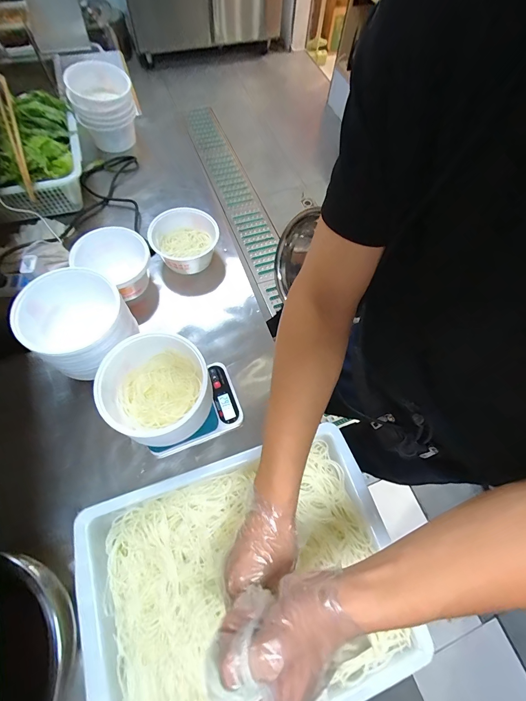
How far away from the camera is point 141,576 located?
45.2cm

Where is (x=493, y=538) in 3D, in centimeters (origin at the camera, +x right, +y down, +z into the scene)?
(19.5, 15.9, 26.3)

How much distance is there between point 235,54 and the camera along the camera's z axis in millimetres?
2060

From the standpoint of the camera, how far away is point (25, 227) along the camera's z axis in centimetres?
77.7

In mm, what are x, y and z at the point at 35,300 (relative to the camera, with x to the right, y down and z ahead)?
(-386, -85, 529)

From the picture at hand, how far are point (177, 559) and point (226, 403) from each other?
0.280 meters

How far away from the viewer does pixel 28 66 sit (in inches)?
42.97

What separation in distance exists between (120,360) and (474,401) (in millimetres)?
498

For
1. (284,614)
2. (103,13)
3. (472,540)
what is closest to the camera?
(284,614)

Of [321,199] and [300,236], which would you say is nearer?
[300,236]

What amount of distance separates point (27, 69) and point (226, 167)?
1.032 m

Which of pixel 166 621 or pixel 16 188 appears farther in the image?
pixel 16 188

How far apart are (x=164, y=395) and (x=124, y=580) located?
0.268 meters

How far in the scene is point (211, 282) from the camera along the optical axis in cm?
83.8

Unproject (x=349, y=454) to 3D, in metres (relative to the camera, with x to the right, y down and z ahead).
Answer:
(0.143, 0.173, 0.518)

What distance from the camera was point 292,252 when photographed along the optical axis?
88.0 centimetres

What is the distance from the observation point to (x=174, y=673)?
0.406 m

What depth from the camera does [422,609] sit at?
248 mm

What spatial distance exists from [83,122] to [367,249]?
902 mm

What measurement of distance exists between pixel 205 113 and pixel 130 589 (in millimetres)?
2320

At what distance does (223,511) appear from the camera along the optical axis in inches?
19.05

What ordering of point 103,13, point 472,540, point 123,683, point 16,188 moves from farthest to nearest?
1. point 103,13
2. point 16,188
3. point 123,683
4. point 472,540
